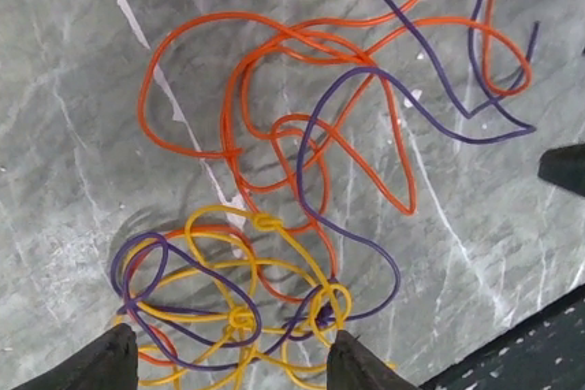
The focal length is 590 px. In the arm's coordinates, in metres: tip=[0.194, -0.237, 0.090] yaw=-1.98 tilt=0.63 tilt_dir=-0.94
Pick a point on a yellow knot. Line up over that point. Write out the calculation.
Yellow knot: at (233, 314)
Spot straight below the gripper: (166, 246)
Gap right in the picture ≈ 0.025 m
Gap up in the picture ≈ -0.030 m
Picture right, in the arm's axes = (cos(yaw), sin(yaw)) = (cos(-1.98), sin(-1.98)) = (-0.398, -0.917)
Picture up, in the arm's axes = (-sin(yaw), cos(yaw)) = (0.917, -0.398)
Move = gap right × picture right + gap up × picture up = 0.025 × (-0.398, -0.917) + (-0.030) × (0.917, -0.398) = (-0.037, -0.011) m
Target = tip + move = (0.194, -0.237) + (-0.037, -0.011) = (0.157, -0.248) m
Distance to move = √((-0.037)² + (-0.011)²) = 0.039 m
Lined up to begin with (within 0.02 m)? 0.039 ≥ 0.02, so no
